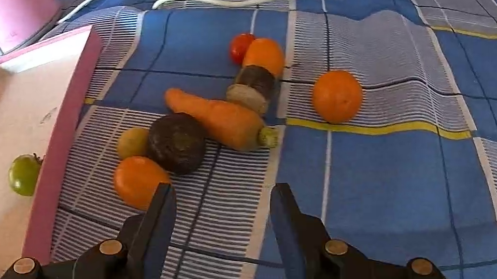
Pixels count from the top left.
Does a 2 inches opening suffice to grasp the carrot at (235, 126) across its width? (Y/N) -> Y
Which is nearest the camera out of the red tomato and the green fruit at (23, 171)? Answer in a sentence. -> It's the green fruit.
